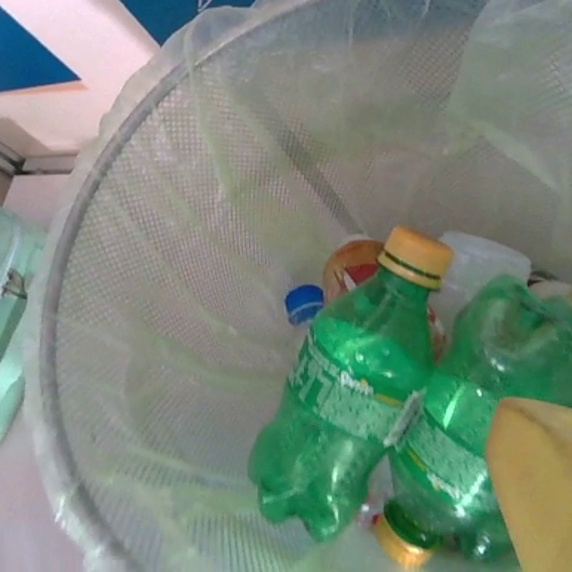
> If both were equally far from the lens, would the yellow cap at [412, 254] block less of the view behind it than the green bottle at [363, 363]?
yes
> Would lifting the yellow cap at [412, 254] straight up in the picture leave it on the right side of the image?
yes
